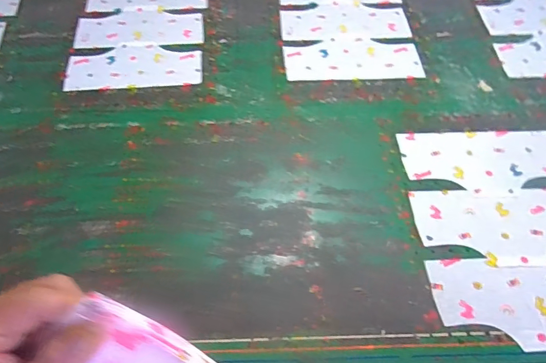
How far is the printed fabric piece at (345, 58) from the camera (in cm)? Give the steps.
Edges: (283, 62), (420, 59)
Physical size ≈ 31.8 cm
Apparent size = √((420 - 283)² + (62 - 59)²) = 137 px
Focal length ≈ 400 px
Distance from the camera = focal length · physical size / apparent size = 400 · 31.8 / 137 = 92.8 cm
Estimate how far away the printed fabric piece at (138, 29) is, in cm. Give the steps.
Edges: (75, 31), (203, 26)
Physical size ≈ 32.2 cm
Apparent size = √((203 - 75)² + (31 - 26)²) = 128 px
Distance from the camera = focal length · physical size / apparent size = 400 · 32.2 / 128 = 100.6 cm
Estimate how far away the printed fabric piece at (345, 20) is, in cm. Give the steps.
Edges: (279, 23), (407, 19)
Physical size ≈ 31.8 cm
Apparent size = √((407 - 279)² + (23 - 19)²) = 128 px
Distance from the camera = focal length · physical size / apparent size = 400 · 31.8 / 128 = 99.4 cm
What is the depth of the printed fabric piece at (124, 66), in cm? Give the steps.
Edges: (65, 70), (202, 63)
Physical size ≈ 32.2 cm
Apparent size = √((202 - 65)² + (70 - 63)²) = 137 px
Distance from the camera = focal length · physical size / apparent size = 400 · 32.2 / 137 = 94.0 cm
